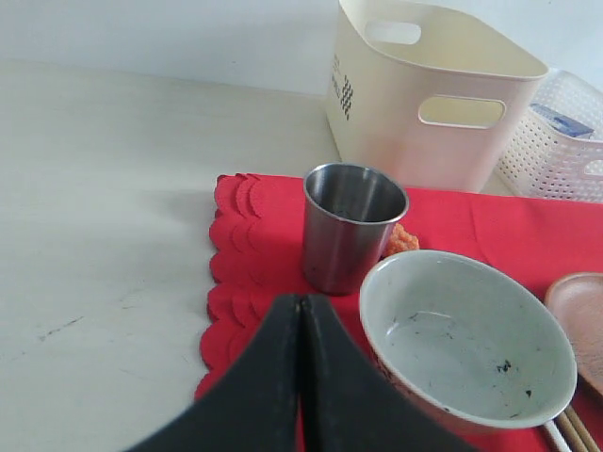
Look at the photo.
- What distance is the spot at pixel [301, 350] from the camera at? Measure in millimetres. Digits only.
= 98
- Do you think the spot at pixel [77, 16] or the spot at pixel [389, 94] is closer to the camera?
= spot at pixel [389, 94]
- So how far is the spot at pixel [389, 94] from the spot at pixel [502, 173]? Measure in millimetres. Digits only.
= 202
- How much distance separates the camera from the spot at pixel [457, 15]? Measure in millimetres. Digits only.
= 583
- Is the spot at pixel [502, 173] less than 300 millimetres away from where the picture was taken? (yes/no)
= no
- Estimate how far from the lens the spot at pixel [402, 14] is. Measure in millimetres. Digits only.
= 595
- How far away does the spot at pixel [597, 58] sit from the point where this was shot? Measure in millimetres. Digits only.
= 670
